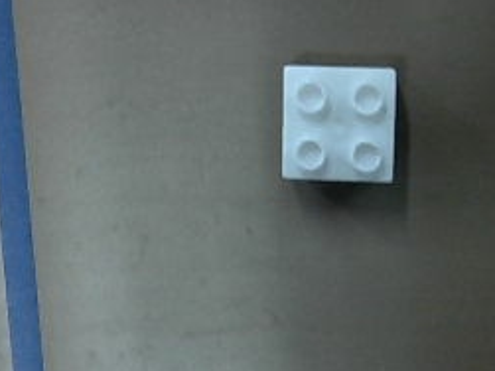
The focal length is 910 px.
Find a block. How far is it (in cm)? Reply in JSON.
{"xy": [336, 105], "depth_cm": 27.7}
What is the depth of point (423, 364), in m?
0.30
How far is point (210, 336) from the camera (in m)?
0.31
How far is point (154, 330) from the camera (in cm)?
30.6
